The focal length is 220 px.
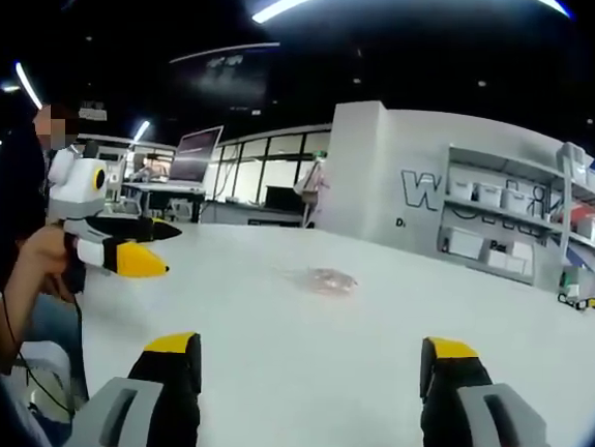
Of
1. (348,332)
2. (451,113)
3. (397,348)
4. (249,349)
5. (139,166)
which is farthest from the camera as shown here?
(139,166)

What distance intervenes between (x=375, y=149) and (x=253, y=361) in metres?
3.023

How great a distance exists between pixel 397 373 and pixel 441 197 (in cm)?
270.9

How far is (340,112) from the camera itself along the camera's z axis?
3.087m

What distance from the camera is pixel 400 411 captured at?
9.7cm

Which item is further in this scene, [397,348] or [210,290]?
[210,290]

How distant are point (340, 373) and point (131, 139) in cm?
600.7

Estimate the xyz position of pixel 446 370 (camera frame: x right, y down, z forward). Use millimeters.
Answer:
(60, 58, 57)

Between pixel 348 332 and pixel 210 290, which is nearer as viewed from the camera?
pixel 348 332

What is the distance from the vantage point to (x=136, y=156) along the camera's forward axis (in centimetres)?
386.8

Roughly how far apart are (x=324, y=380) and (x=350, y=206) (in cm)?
283.5

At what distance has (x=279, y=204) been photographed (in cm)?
328.4

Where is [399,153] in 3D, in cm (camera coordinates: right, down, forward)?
(140.2, -98.5, 267.3)

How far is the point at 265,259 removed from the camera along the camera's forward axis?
48.0 cm

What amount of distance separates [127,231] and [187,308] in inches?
5.78

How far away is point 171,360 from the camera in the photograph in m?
0.069

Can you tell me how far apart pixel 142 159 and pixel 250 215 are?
12.251ft

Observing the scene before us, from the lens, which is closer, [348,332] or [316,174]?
[348,332]

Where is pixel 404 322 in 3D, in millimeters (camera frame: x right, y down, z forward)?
(146, 133, 250)

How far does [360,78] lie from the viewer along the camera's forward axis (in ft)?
8.704

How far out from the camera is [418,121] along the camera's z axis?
253.4 cm

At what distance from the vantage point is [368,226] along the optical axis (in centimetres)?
276.5

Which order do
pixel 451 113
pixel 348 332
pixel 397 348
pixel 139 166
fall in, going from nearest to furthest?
1. pixel 397 348
2. pixel 348 332
3. pixel 451 113
4. pixel 139 166
